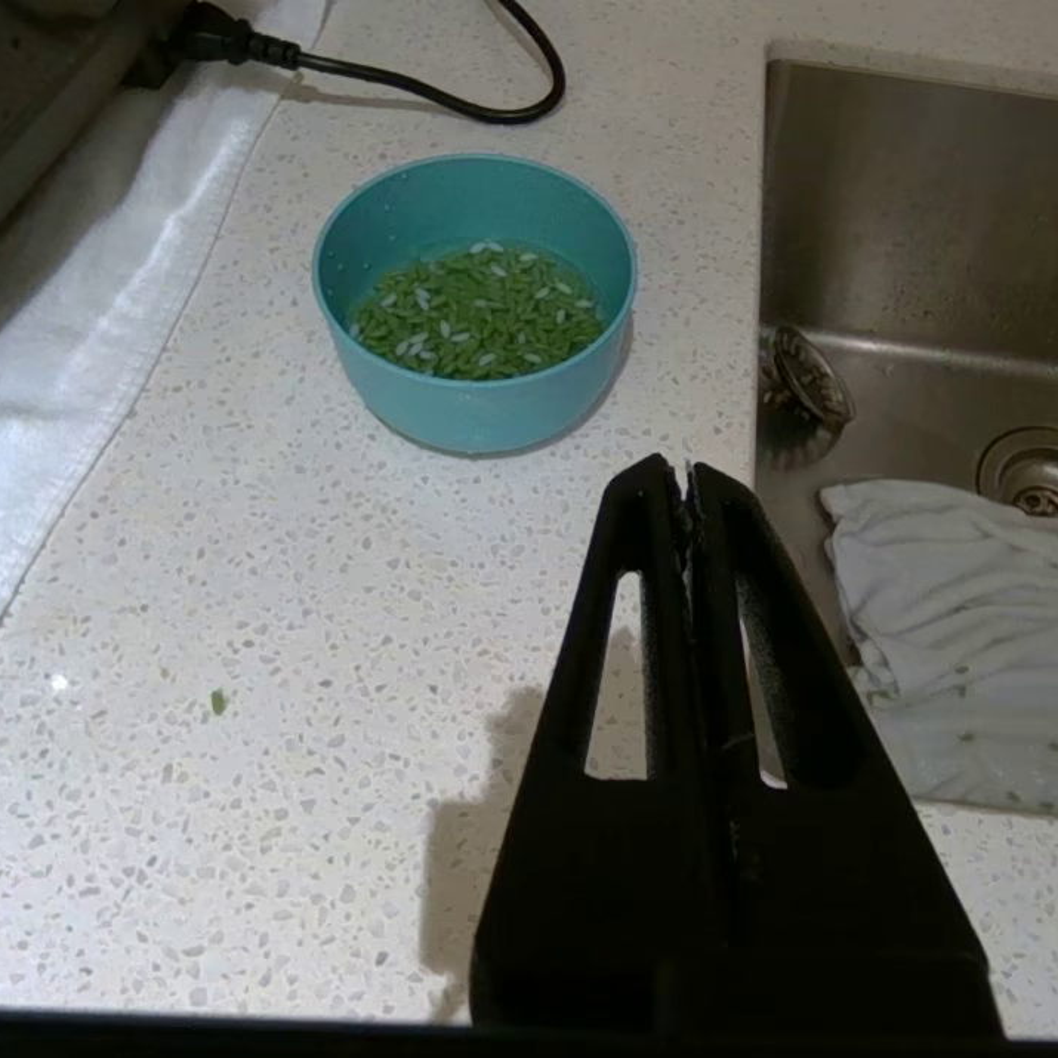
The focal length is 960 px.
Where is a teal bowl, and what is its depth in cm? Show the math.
Pixel: (450, 201)
Opposite edges: (474, 154), (474, 453)
Apparent size = 453 − 154 = 299 px
Actual size ≈ 10.6 cm
Distance = focal length × actual size / apparent size = 960 × 10.6 / 299 = 34.0 cm
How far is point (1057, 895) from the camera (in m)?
0.274
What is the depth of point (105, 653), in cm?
29.9
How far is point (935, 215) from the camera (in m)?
0.523
